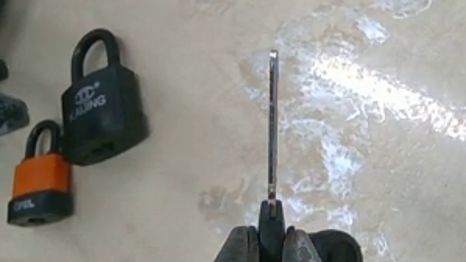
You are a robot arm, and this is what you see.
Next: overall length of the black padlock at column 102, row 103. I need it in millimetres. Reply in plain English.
Maybe 86 mm.
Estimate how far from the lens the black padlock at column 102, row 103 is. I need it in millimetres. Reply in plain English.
Maybe 374 mm.
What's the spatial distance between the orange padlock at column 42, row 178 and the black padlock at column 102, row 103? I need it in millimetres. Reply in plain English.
Around 71 mm.
